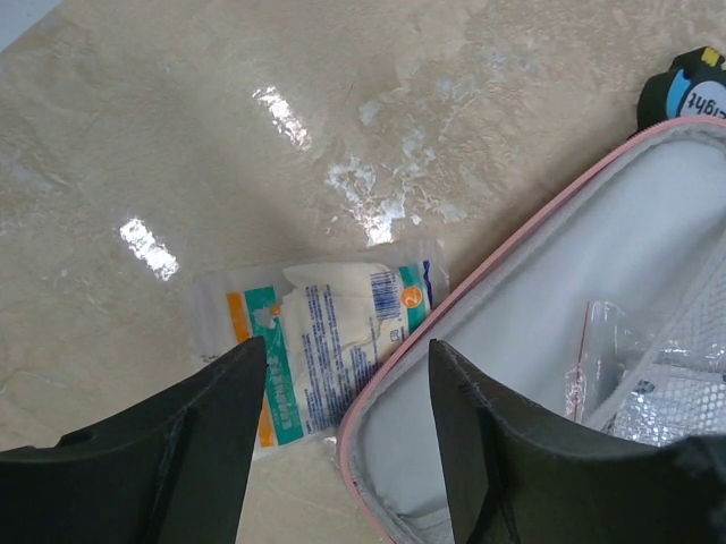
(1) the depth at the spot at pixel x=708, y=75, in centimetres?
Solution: 21.6 centimetres.
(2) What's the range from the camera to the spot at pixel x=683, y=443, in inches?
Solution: 1.5 inches.
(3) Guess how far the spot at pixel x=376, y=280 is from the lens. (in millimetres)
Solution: 207 millimetres.
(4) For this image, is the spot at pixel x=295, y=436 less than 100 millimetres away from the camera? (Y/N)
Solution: N.
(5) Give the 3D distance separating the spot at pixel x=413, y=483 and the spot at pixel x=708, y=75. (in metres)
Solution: 0.247 metres.
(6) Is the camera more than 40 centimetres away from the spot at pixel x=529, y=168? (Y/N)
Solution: N.
